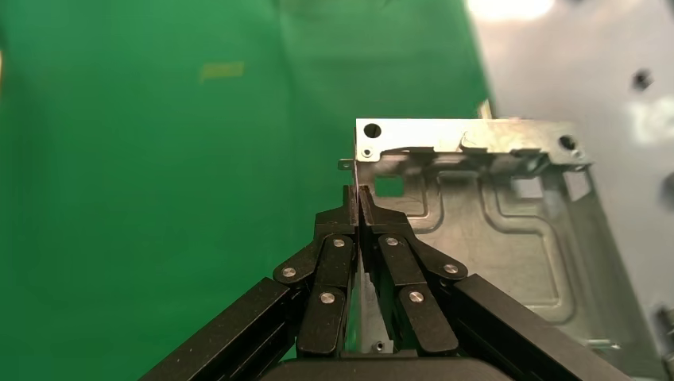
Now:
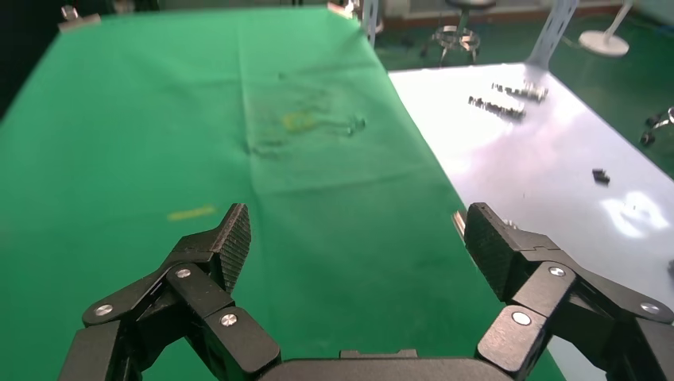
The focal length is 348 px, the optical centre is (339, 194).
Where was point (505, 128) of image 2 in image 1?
[558, 4]
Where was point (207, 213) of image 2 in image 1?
[239, 74]
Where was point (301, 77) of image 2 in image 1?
out of view
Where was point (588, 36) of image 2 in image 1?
out of view
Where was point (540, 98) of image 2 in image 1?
out of view
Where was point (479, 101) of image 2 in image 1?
out of view
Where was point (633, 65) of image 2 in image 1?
out of view
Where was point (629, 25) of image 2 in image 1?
out of view
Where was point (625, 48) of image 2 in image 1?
out of view
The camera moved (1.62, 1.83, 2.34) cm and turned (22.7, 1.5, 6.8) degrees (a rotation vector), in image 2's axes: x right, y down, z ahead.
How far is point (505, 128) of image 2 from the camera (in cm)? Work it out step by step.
Same point in image 1: (558, 4)
Lens distortion: small
Without the rotation = (558, 4) rotated by (-22.7, -1.5, -6.8) degrees = (506, 139)
Disparity in y = 139 − 128 = 11 px
Pixels from centre = 139 − 194 = -55 px
Depth = (focal length × move down − pixels from centre × move ahead) / disparity = (348 × 1.83 − (-55) × 2.34) / 11 = (636.84 − (-128.7)) / 11 = 765.54 / 11 = 69.6 cm
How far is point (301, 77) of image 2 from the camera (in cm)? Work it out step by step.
Same point in image 1: out of view, so can't triangulate
Depth ≈ 61.3 cm
